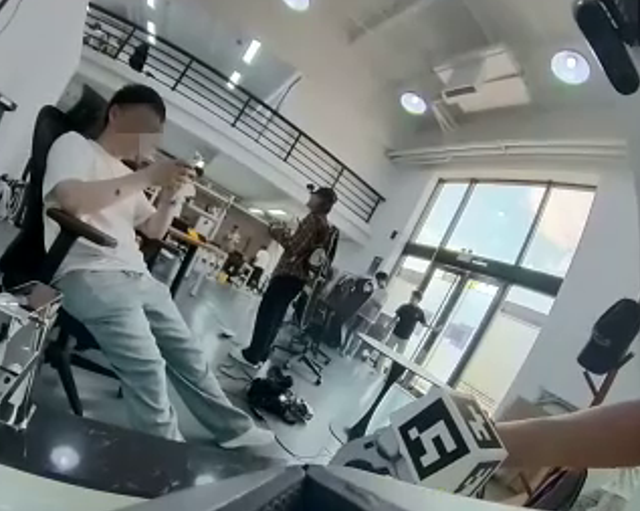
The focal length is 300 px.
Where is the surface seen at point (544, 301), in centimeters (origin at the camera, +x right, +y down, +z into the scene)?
(333.5, 55.5, 399.7)

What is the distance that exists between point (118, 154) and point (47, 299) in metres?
0.960

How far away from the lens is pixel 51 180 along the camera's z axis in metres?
0.754

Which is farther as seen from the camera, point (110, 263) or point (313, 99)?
point (313, 99)

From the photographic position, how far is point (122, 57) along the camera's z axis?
181.51 inches

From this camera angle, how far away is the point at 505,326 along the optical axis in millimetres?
4279

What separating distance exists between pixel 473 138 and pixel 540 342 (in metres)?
3.857

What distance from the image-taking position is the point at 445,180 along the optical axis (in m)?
6.368

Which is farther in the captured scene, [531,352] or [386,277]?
[386,277]

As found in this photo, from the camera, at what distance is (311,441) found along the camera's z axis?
164.8cm

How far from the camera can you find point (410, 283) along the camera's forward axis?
5837 mm

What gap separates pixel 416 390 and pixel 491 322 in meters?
1.620

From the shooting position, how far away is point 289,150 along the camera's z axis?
6025 millimetres

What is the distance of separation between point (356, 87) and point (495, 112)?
2740 mm

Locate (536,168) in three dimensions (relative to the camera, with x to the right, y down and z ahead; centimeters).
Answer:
(363.6, -159.7, 471.5)

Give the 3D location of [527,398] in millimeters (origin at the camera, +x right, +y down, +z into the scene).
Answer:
(2674, 1680, 3185)

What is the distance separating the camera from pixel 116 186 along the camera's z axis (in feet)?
2.742

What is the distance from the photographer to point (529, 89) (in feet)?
14.726

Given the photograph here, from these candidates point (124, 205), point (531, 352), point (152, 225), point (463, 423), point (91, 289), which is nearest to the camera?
point (463, 423)

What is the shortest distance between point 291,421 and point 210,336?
1270 mm

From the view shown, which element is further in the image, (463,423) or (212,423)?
(212,423)

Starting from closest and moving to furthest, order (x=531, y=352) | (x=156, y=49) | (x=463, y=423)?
(x=463, y=423)
(x=531, y=352)
(x=156, y=49)

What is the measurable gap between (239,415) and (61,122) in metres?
1.396
